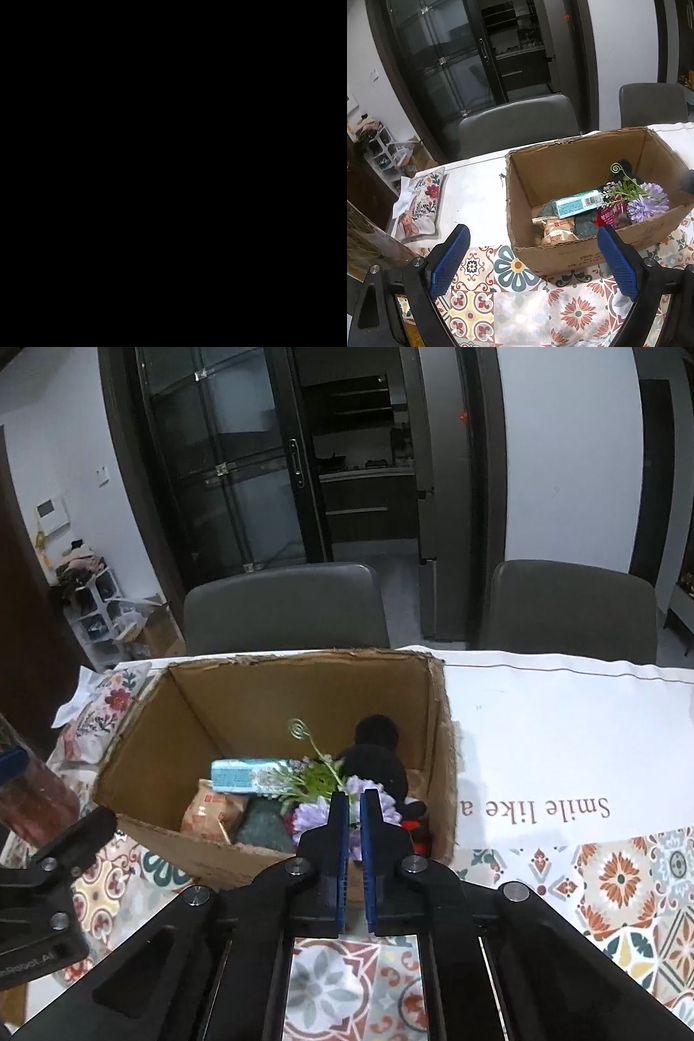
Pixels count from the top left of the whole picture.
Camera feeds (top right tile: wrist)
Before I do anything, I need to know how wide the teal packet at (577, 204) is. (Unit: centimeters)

2.7cm

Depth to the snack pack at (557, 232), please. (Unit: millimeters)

236mm

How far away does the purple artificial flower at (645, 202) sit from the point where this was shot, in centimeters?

18.6cm

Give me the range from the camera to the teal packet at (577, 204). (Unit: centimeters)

24.4cm

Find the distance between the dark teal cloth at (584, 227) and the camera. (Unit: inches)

10.1in

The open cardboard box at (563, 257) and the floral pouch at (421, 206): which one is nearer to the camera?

the open cardboard box

